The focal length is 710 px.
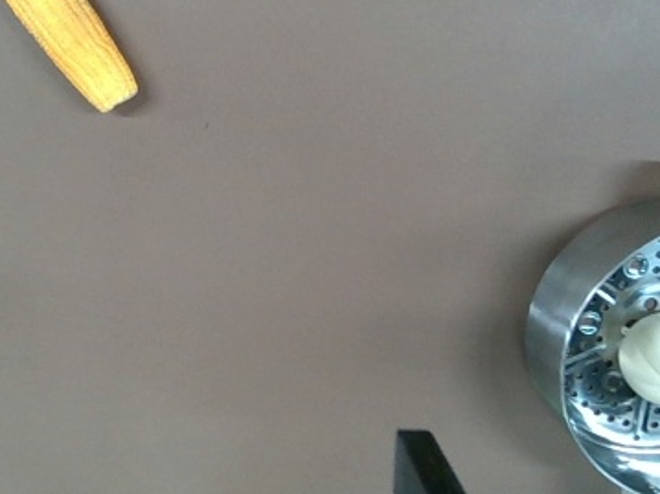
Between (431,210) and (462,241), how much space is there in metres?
0.039

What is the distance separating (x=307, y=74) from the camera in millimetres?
569

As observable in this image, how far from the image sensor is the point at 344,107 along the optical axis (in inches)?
22.80

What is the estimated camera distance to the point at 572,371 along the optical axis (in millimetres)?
660

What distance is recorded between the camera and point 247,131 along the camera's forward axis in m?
0.577

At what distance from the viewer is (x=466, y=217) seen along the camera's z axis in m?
0.615

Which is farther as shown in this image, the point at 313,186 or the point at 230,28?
the point at 313,186

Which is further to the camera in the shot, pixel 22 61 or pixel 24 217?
pixel 24 217

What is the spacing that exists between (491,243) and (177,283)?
0.269 meters

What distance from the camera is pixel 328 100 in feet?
1.890

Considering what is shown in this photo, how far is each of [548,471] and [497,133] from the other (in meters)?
0.315

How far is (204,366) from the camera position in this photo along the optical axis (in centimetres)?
63.3

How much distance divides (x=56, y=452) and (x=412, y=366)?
33.4 centimetres

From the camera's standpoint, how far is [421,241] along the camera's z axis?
0.617 m

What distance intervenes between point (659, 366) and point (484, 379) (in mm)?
137

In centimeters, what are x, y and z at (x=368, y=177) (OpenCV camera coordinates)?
(3.1, -5.9, 59.7)

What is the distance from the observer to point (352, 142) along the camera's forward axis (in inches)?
23.14

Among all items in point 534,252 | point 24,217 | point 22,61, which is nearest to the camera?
point 22,61

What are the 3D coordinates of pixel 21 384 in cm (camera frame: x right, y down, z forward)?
(-27.8, 12.5, 62.2)

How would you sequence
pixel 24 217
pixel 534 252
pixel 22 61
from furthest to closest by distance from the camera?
pixel 534 252 > pixel 24 217 > pixel 22 61

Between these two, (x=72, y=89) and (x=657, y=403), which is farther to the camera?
(x=657, y=403)

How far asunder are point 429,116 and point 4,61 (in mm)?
350

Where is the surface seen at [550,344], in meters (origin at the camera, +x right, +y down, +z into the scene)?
(0.171, 0.075, 0.591)
